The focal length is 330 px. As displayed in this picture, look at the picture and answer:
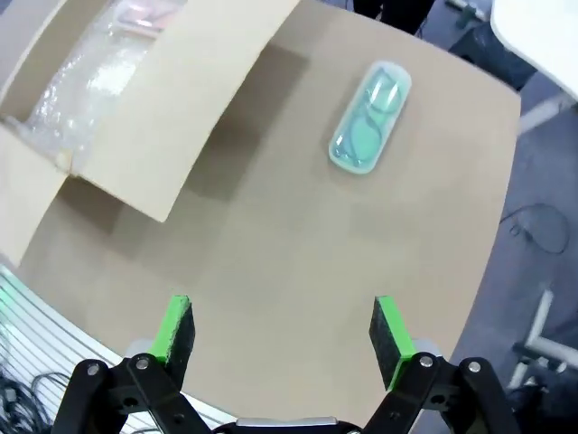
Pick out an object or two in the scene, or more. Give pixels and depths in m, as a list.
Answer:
- mint green case [369, 130]: 0.380 m

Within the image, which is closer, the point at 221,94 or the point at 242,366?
the point at 221,94

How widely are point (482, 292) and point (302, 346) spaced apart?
1.039 meters

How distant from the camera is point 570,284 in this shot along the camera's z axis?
1077 mm

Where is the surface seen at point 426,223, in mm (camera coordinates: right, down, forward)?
(172, 1, 386)

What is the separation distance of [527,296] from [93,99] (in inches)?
60.75

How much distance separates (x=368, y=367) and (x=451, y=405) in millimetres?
315

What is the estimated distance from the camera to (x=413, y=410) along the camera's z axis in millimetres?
72

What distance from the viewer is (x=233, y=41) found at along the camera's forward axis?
318 millimetres

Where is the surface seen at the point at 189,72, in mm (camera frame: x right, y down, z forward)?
(-109, -163, 317)

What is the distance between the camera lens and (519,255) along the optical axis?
1107mm

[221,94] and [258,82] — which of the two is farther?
[258,82]

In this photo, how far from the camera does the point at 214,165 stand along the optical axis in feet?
1.332

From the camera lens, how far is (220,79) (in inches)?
12.36

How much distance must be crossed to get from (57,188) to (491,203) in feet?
1.764

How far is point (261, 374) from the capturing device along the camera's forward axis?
0.381 m

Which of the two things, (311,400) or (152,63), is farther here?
(311,400)

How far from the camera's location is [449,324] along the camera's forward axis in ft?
1.220
